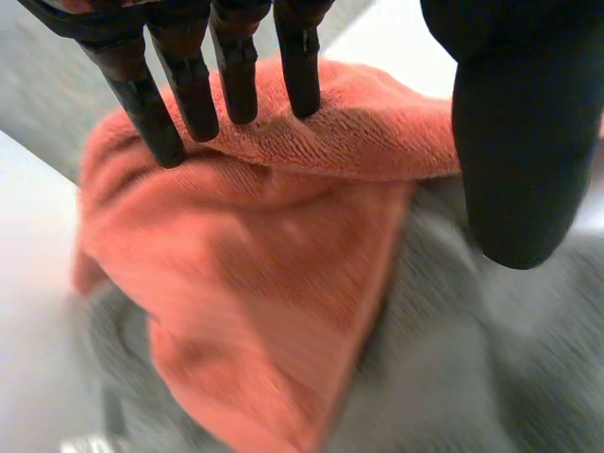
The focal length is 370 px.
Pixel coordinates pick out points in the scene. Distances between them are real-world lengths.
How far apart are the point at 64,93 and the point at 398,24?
448 millimetres

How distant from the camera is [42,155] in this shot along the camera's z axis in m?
0.506

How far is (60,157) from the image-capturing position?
516mm

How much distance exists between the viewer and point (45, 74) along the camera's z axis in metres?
0.478

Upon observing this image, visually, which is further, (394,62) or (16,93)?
(16,93)

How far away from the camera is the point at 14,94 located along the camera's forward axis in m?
0.473

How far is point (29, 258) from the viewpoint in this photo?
32.5cm

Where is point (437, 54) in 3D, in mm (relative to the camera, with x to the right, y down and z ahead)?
(125, -163, 342)

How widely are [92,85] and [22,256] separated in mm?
289

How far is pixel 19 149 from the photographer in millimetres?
473

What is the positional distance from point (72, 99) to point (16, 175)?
0.464ft

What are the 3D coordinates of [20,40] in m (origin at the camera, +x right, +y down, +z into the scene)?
(-0.351, -0.236, 0.457)

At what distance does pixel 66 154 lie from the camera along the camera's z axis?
518mm

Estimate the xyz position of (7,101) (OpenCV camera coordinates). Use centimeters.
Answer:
(-38.1, -16.5, 47.3)

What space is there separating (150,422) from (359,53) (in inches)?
18.48

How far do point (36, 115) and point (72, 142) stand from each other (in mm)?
51

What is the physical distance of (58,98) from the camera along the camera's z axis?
1.614 ft

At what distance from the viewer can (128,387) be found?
0.209 meters

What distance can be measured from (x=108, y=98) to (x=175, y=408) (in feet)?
1.524
